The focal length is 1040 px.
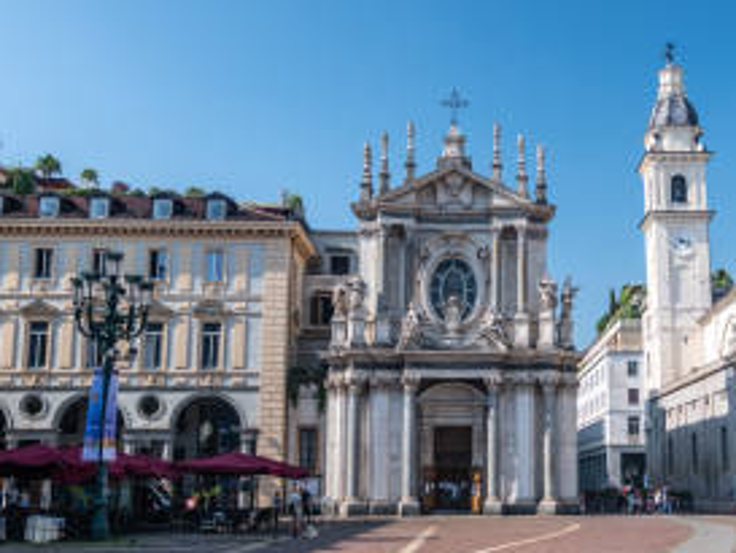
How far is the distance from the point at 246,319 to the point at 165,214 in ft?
22.9

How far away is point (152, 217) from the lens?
53.4 metres

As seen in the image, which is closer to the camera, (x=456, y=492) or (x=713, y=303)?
(x=456, y=492)

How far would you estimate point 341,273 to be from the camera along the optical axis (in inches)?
2402

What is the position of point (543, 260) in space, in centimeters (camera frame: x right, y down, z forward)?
(907, -83, 5314)

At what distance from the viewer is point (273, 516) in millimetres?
34481

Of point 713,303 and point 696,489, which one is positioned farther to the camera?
point 713,303

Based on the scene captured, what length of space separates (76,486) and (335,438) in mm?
18584

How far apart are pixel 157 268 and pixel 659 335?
118ft

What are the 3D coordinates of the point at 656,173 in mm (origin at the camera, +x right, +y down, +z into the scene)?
(20361, -7254, 71651)

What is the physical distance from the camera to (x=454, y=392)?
53.2m

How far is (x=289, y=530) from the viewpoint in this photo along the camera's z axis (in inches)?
1342

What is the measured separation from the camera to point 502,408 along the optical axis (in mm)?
50518

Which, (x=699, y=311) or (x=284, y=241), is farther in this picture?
(x=699, y=311)

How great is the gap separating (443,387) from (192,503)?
17.0 meters

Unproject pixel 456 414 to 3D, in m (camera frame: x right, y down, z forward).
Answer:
(4.61, 7.06, 53.18)

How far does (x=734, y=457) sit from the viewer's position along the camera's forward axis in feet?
172

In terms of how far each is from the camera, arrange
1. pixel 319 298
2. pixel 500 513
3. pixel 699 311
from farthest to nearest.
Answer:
1. pixel 699 311
2. pixel 319 298
3. pixel 500 513

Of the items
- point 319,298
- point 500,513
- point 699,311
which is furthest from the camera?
point 699,311

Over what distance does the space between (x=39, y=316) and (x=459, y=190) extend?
21.3m

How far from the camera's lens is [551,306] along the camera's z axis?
51.8 m

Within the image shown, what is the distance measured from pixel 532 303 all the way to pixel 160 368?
725 inches

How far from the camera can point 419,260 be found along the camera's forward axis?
54014mm
